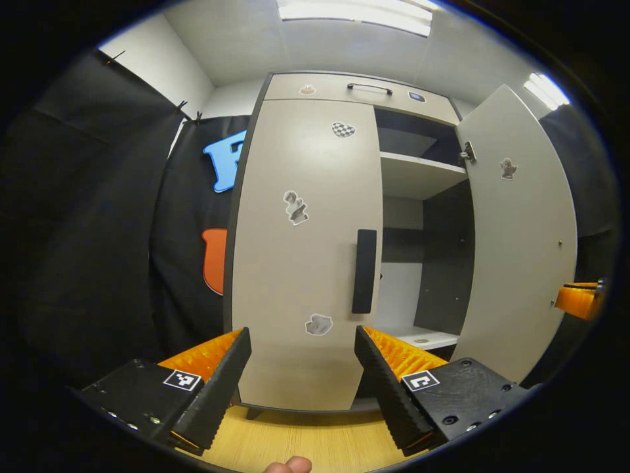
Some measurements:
[request] The dark upright handle seen at (x=364, y=270) — depth?
Options: 136 mm | 68 mm | 272 mm | 544 mm
[reply] 272 mm
[request] For this image, determine the depth of pixel (x=278, y=242).
Options: 191 mm | 488 mm | 305 mm
[reply] 305 mm
[request] Report the depth value at pixel (x=361, y=142).
Options: 176 mm | 327 mm
[reply] 327 mm
